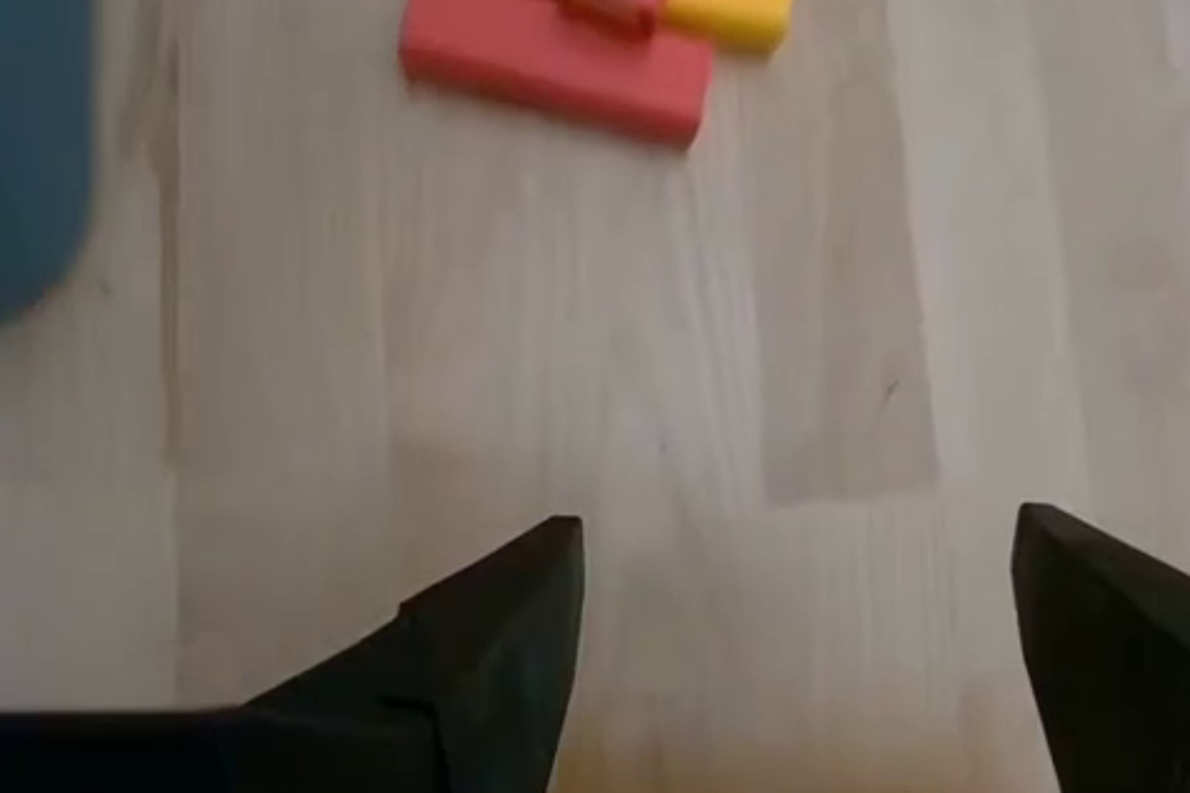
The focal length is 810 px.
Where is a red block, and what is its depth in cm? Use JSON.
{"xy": [496, 41], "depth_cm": 19.4}
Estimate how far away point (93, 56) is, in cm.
18.8
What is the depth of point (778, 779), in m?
0.20
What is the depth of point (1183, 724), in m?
0.07
